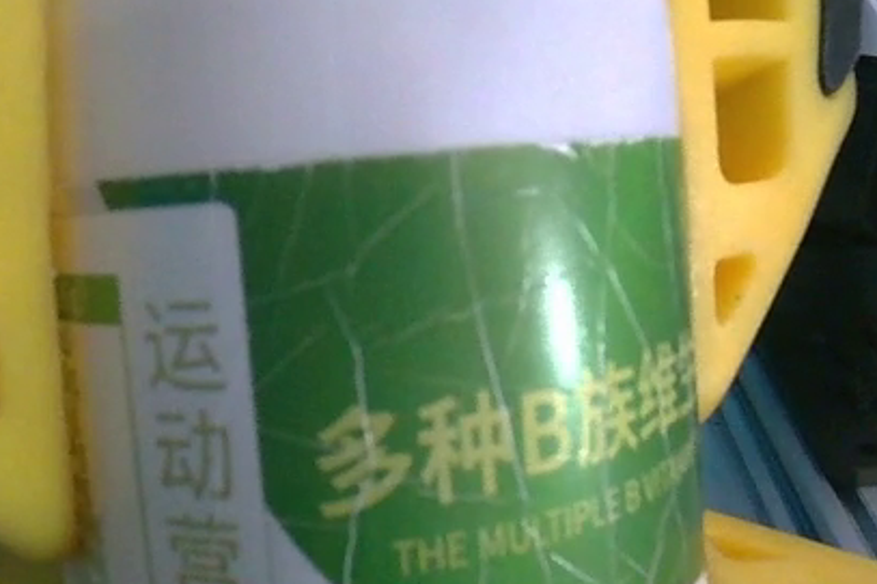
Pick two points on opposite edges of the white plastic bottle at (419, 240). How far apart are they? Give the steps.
Actual size ≈ 3.8 cm
Endpoints: (63, 252), (683, 232)
Size in the image = sqrt((683 - 63)^2 + (252 - 232)^2) = 620 px
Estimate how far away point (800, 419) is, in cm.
36.4
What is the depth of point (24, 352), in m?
0.046
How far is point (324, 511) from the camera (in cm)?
4.6
